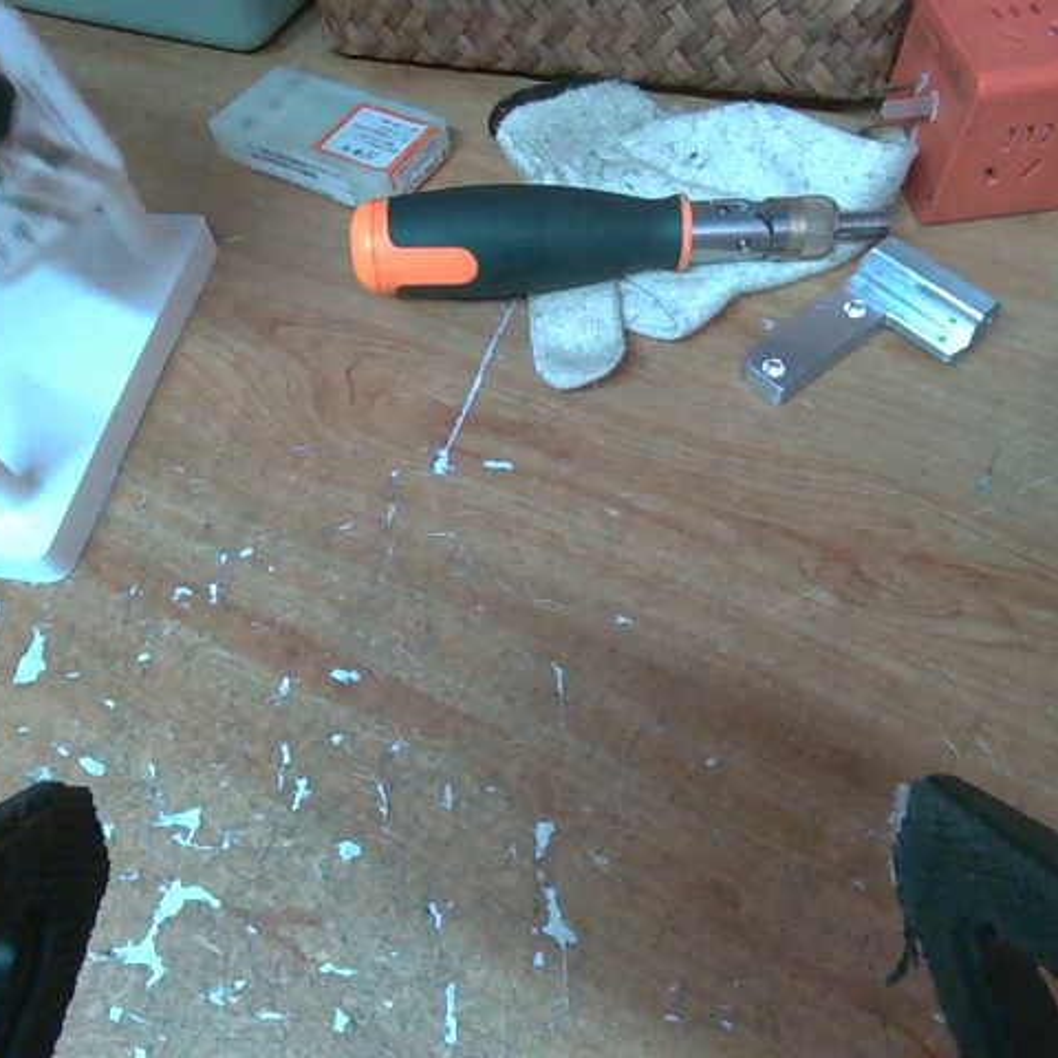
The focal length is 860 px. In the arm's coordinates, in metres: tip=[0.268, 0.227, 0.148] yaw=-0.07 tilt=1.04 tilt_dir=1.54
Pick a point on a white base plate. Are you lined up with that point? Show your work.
White base plate: at (45, 362)
Going straight down, the gripper lands at: (546, 955)
Error right in the image ≈ -0.176 m
Error up in the image ≈ 0.190 m
Image right, in the arm's axes = (cos(yaw), sin(yaw)) = (cos(-0.07), sin(-0.07)) = (0.998, -0.070)
Image up, in the arm's axes = (-sin(yaw), cos(yaw)) = (0.070, 0.998)
Move = error right * image right + error up * image up = -0.176 * (0.998, -0.070) + 0.190 * (0.070, 0.998) = (-0.162, 0.202) m
Target = tip + move = (0.268, 0.227) + (-0.162, 0.202) = (0.106, 0.429) m
Length of the move = sqrt((-0.162)^2 + 0.202^2) = 0.259 m
Lined up (within 0.02 m)? 0.259 >= 0.02, so no
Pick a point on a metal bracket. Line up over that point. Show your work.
Metal bracket: at (902, 292)
Going straight down, the gripper lands at: (546, 955)
Error right in the image ≈ 0.126 m
Error up in the image ≈ 0.198 m
Image right, in the arm's axes = (cos(yaw), sin(yaw)) = (cos(-0.07), sin(-0.07)) = (0.998, -0.070)
Image up, in the arm's axes = (-sin(yaw), cos(yaw)) = (0.070, 0.998)
Move = error right * image right + error up * image up = 0.126 * (0.998, -0.070) + 0.198 * (0.070, 0.998) = (0.140, 0.189) m
Target = tip + move = (0.268, 0.227) + (0.140, 0.189) = (0.408, 0.416) m
Length of the move = sqrt(0.140^2 + 0.189^2) = 0.235 m
Lined up to begin with (within 0.02 m)? 0.235 >= 0.02, so no
